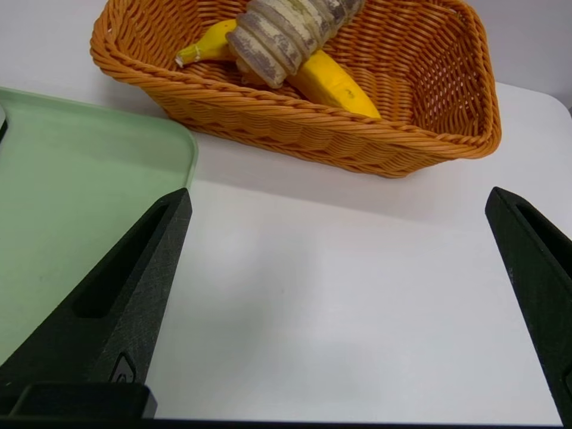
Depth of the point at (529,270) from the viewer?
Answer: around 9.0 centimetres
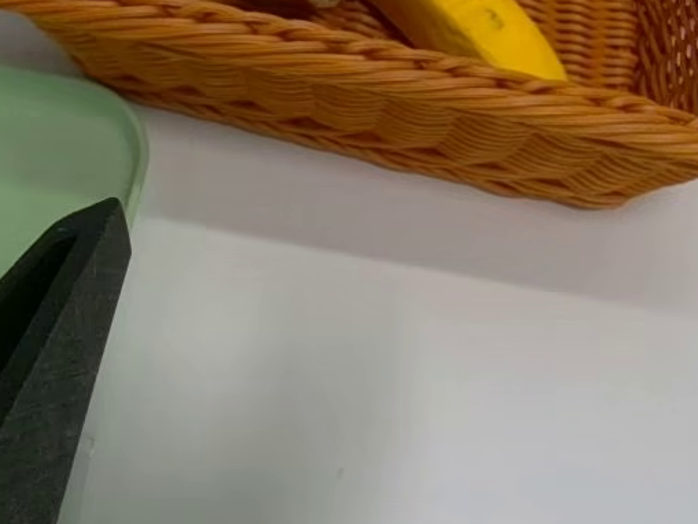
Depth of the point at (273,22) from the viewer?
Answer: around 25.6 centimetres
